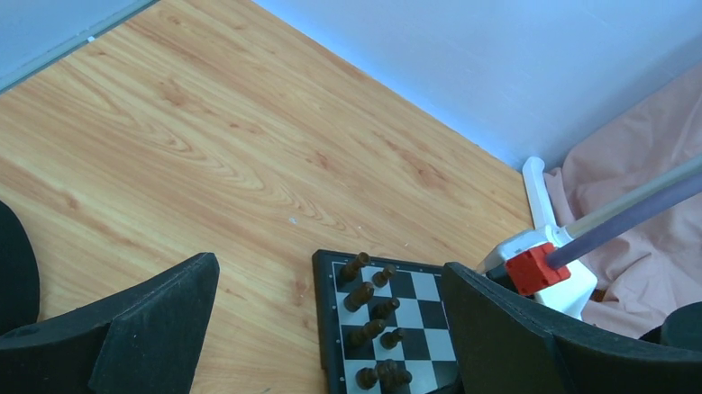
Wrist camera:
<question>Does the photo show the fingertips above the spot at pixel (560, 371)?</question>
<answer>Yes</answer>
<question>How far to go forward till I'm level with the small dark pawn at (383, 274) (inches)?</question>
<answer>5 in</answer>
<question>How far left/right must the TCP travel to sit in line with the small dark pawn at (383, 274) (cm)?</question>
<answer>Right: 5 cm</answer>
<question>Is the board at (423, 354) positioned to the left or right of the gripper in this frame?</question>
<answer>Right</answer>
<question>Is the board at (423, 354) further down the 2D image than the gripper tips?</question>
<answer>Yes</answer>
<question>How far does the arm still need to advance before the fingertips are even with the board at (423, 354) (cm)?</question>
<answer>6 cm</answer>
